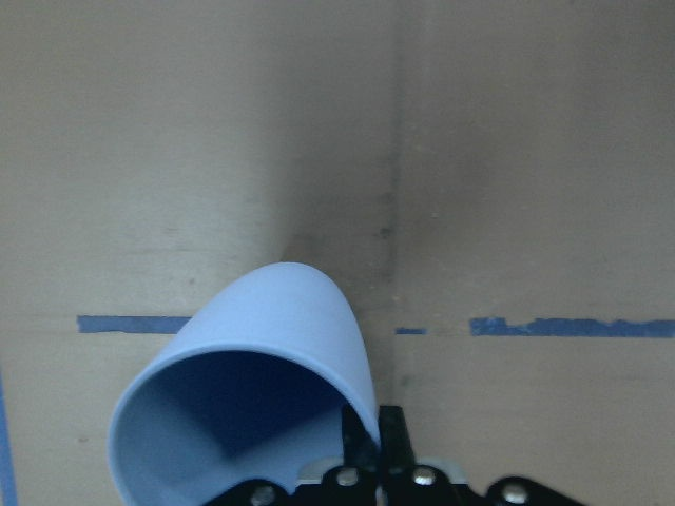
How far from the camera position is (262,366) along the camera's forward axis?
226mm

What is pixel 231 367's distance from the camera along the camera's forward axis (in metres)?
0.209

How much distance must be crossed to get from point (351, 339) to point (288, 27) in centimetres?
16.1

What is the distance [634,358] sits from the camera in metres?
0.269

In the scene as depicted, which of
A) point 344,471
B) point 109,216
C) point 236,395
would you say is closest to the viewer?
point 344,471

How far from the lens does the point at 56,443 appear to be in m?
0.295

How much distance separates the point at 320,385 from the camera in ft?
0.716

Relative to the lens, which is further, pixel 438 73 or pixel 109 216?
pixel 109 216

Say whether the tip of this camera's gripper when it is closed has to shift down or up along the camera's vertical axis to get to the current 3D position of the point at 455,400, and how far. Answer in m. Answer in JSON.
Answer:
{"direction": "down", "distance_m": 0.026}

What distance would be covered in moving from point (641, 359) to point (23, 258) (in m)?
0.349

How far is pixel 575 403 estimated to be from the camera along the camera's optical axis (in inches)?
10.82

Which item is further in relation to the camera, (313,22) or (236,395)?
(313,22)

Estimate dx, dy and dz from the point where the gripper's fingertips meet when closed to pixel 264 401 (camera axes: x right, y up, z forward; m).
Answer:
(-0.045, -0.006, 0.050)

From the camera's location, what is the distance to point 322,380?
221 mm

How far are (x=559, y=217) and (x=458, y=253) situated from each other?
0.181ft

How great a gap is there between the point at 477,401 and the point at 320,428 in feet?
0.393

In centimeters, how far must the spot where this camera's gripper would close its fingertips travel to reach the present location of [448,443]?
14.2

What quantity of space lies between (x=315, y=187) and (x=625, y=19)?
6.79 inches

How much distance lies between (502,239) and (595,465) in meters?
0.146

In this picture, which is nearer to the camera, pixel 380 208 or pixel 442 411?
pixel 380 208

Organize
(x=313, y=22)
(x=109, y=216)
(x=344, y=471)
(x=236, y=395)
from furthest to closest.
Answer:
(x=109, y=216) > (x=313, y=22) > (x=236, y=395) > (x=344, y=471)

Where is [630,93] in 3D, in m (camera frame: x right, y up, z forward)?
(0.144, 0.079, 0.242)

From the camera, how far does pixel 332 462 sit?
0.126m

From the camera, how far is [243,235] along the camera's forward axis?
0.265 meters

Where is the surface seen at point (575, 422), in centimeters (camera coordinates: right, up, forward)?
(13.3, -9.7, 27.7)

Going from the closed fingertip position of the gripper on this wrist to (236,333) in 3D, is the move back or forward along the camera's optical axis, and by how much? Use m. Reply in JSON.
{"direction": "back", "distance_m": 0.028}

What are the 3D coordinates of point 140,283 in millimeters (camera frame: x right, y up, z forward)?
(-113, -17, 273)
